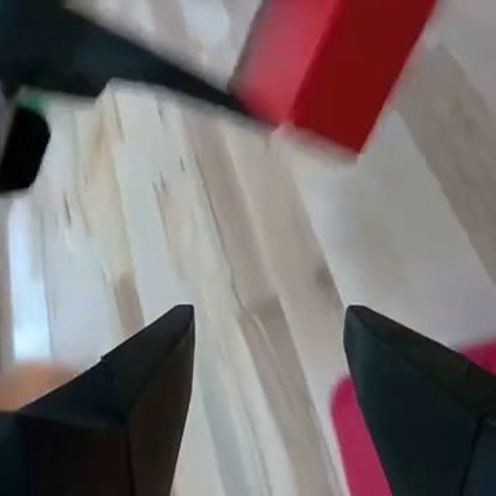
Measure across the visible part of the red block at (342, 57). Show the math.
Physical span ≈ 4.1 cm
Endpoints: (255, 25), (397, 77)
Span in the image = sqrt((397 - 255)^2 + (77 - 25)^2) = 151 px
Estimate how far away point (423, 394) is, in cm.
7.1
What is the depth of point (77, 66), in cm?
12.4
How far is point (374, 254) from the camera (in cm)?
29.6
